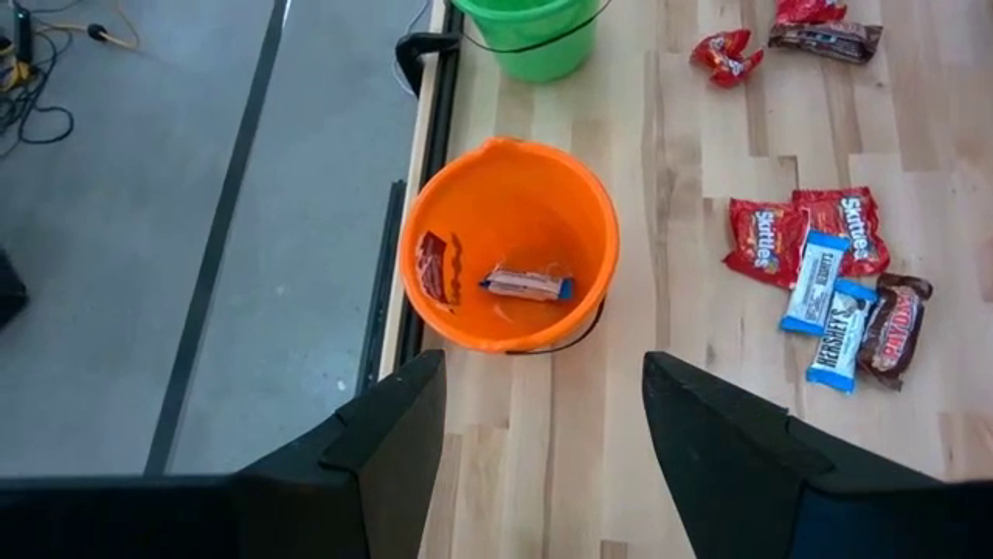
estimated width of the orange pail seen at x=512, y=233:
17 cm
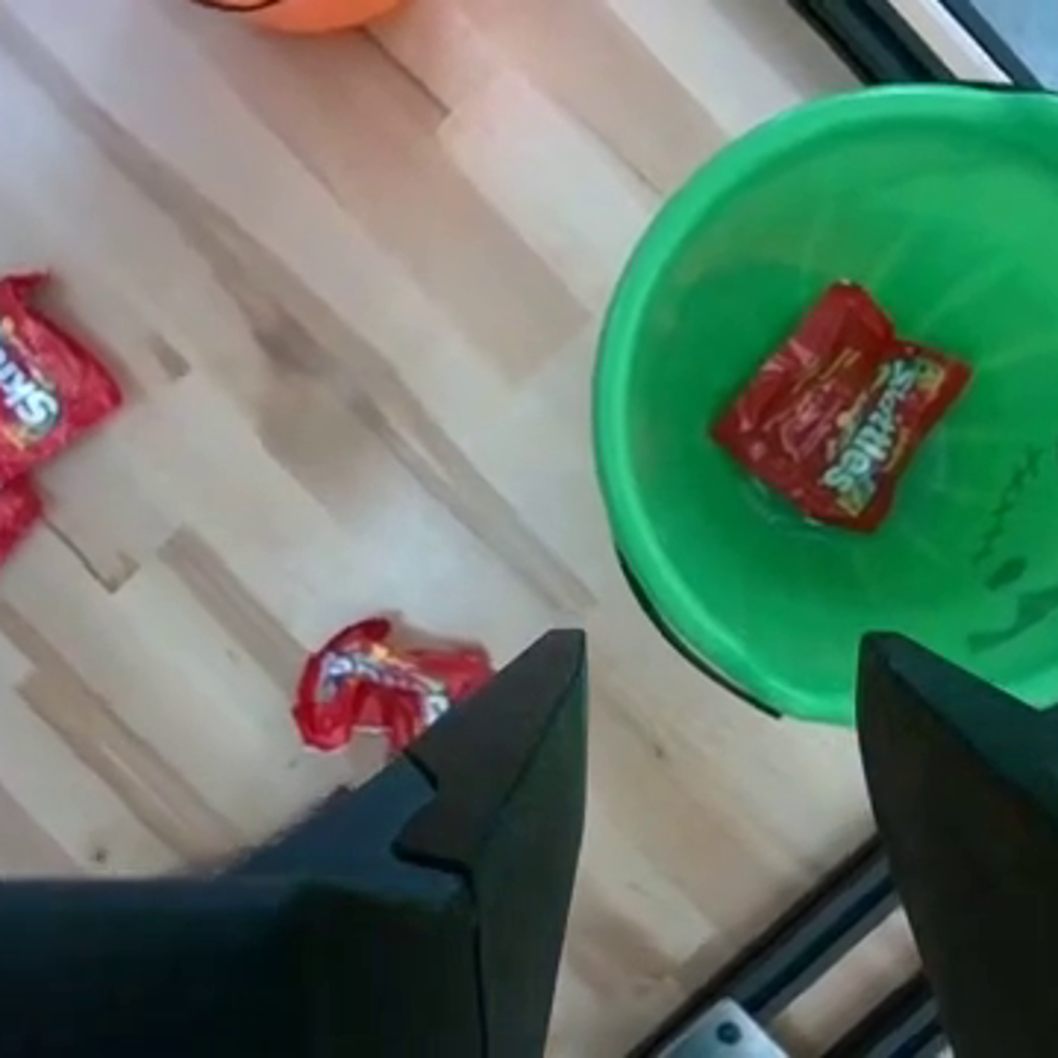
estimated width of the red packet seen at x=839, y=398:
7 cm
